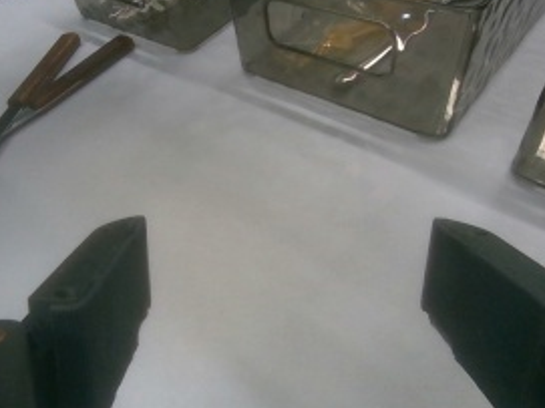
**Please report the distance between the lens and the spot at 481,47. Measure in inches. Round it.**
9in

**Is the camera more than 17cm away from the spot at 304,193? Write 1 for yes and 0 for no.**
1

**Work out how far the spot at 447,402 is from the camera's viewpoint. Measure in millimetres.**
164mm

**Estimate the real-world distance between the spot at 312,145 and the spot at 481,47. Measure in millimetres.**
97mm

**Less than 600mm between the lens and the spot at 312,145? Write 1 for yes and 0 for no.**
1

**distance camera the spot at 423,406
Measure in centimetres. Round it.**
16cm

